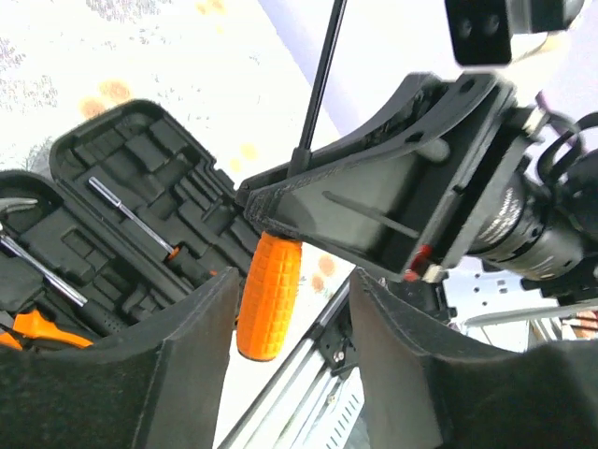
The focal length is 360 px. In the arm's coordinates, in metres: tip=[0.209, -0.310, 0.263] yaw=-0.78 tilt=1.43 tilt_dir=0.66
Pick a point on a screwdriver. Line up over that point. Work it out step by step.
Screwdriver: at (179, 261)
Where the gripper would land: (98, 352)
Gap right in the image ≈ 0.044 m
Gap up in the image ≈ 0.087 m
Image right, in the arm's axes = (cos(yaw), sin(yaw)) = (cos(-0.78), sin(-0.78)) = (0.711, -0.703)
Image up, in the arm's axes = (-sin(yaw), cos(yaw)) = (0.703, 0.711)
Move = gap right * image right + gap up * image up = 0.044 * (0.711, -0.703) + 0.087 * (0.703, 0.711) = (0.092, 0.031) m
New position = tip + move = (0.209, -0.310) + (0.092, 0.031) = (0.301, -0.279) m
Length of the move = sqrt(0.092^2 + 0.031^2) = 0.097 m
Lined up already (within 0.02 m)? 0.097 >= 0.02, so no
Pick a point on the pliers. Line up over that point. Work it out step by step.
Pliers: at (20, 325)
Where the gripper would land: (98, 352)
Gap right in the image ≈ -0.064 m
Gap up in the image ≈ 0.007 m
Image right, in the arm's axes = (cos(yaw), sin(yaw)) = (cos(-0.78), sin(-0.78)) = (0.711, -0.703)
Image up, in the arm's axes = (-sin(yaw), cos(yaw)) = (0.703, 0.711)
Move = gap right * image right + gap up * image up = -0.064 * (0.711, -0.703) + 0.007 * (0.703, 0.711) = (-0.041, 0.050) m
New position = tip + move = (0.209, -0.310) + (-0.041, 0.050) = (0.168, -0.260) m
Length of the move = sqrt((-0.041)^2 + 0.050^2) = 0.065 m
Lined up already (within 0.02 m)? 0.065 >= 0.02, so no
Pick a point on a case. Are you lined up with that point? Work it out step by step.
Case: at (134, 147)
Where the gripper would land: (98, 352)
Gap right in the image ≈ -0.024 m (measured parallel to the ground, though from here the point appears right of the landing spot)
Gap up in the image ≈ 0.195 m
Image right, in the arm's axes = (cos(yaw), sin(yaw)) = (cos(-0.78), sin(-0.78)) = (0.711, -0.703)
Image up, in the arm's axes = (-sin(yaw), cos(yaw)) = (0.703, 0.711)
Move = gap right * image right + gap up * image up = -0.024 * (0.711, -0.703) + 0.195 * (0.703, 0.711) = (0.120, 0.156) m
New position = tip + move = (0.209, -0.310) + (0.120, 0.156) = (0.329, -0.154) m
Length of the move = sqrt(0.120^2 + 0.156^2) = 0.197 m
Lined up (within 0.02 m)? 0.197 >= 0.02, so no
